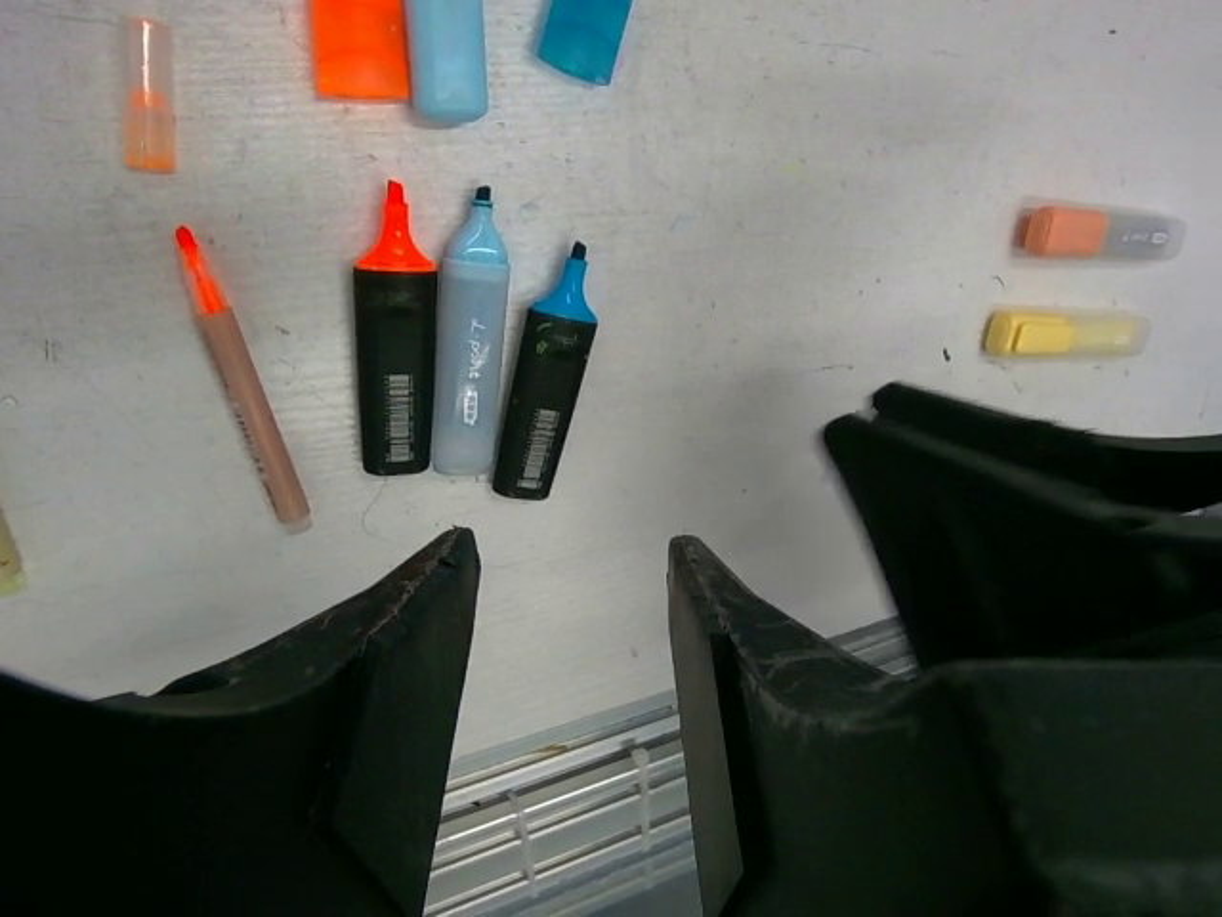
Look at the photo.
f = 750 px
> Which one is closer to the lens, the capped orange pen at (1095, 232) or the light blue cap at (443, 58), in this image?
the light blue cap
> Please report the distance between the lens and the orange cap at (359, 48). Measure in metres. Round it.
approximately 0.22 metres
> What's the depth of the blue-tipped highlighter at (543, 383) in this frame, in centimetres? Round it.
approximately 28 centimetres
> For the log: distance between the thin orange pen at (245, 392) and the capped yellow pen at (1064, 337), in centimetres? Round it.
approximately 39 centimetres
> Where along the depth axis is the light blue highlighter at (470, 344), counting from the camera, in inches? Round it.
approximately 10 inches
